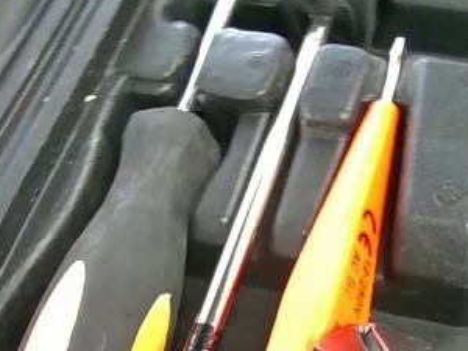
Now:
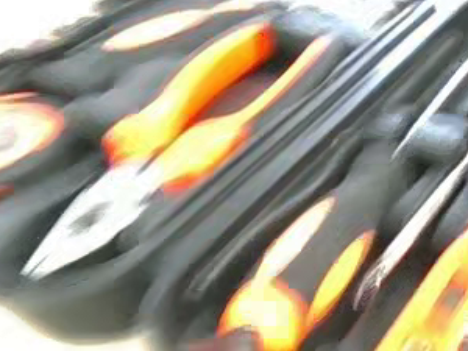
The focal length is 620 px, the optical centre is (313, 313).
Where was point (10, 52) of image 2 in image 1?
out of view
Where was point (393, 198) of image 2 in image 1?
[199, 185]
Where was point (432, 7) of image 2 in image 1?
out of view
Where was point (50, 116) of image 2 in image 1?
out of view
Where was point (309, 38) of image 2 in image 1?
out of view
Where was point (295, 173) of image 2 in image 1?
[34, 188]
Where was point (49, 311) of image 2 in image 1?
out of view
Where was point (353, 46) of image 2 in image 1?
out of view
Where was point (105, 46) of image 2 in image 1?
out of view
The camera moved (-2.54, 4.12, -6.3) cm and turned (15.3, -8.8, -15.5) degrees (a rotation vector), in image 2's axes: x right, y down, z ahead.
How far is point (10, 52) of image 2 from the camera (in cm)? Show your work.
Same point in image 1: out of view, so can't triangulate
Depth by eye ≈ 25.0 cm
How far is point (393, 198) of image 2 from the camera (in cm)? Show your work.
Same point in image 1: (199, 185)
Lens distortion: small
With the camera's turn undone = (199, 185) rotated by (-15.3, 8.8, 15.5) degrees = (311, 339)
Parallax in y = 339 - 198 = 141 px
Pixels from centre = 339 - 313 = 26 px
Depth = (focal length × move down - pixels from centre × move ahead) / parallax = (620 × 4.12 - 26 × (-6.3)) / 141 = (2554.4 - (-163.8)) / 141 = 2718.2 / 141 = 19.3 cm
